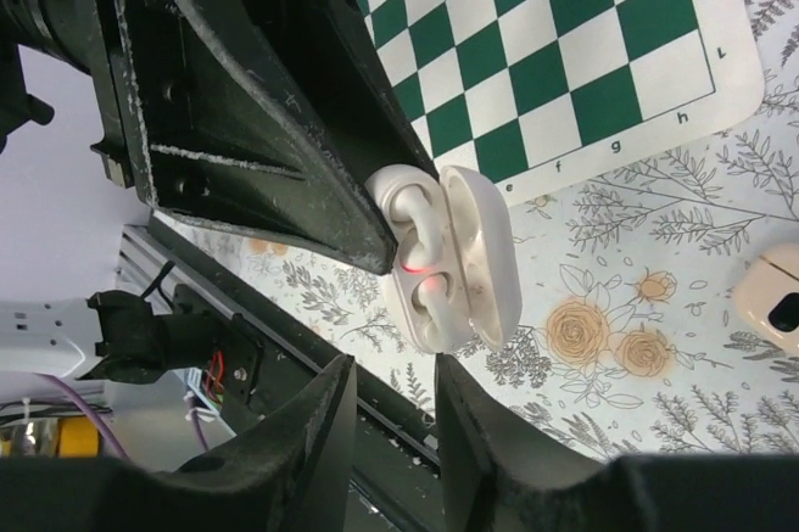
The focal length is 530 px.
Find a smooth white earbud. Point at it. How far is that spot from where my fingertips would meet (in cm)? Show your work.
Where the fingertips would meet: pixel (394, 363), depth ≈ 14.9 cm
Smooth white earbud: pixel (412, 210), depth ≈ 15.3 cm
Forward = object depth − fingertip depth = 15.3 − 14.9 = 0.4 cm
Right of the fingertips ≈ 0.5 cm
Down from the fingertips ≈ -4.4 cm
Total distance = √(forward² + right² + down²) = √(0.4² + 0.5² + (-4.4)²) = 4.4 cm
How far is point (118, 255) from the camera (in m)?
0.818
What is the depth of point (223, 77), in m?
0.150
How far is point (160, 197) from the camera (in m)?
0.168
